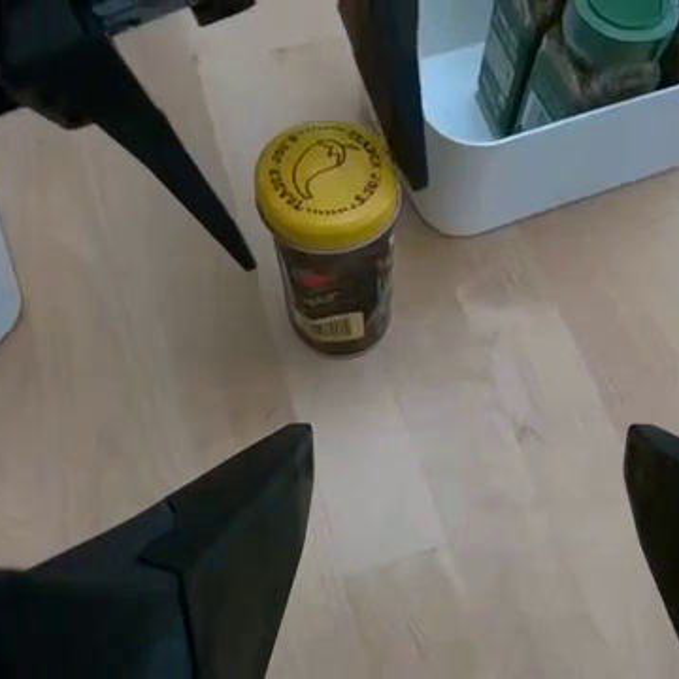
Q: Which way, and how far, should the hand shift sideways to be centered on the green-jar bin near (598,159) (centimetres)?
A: right by 7.9
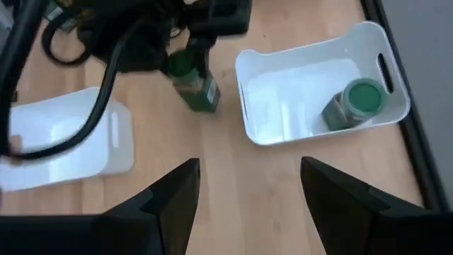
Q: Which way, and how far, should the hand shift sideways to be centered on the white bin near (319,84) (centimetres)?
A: right by 13.5
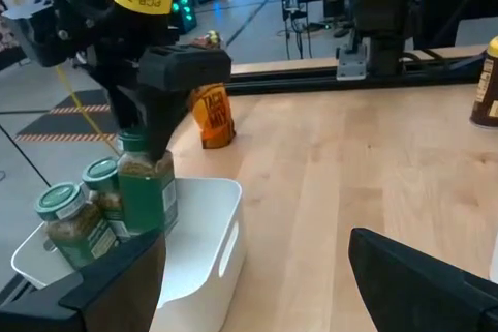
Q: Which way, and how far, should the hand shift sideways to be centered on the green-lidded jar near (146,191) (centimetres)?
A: left by 8.5
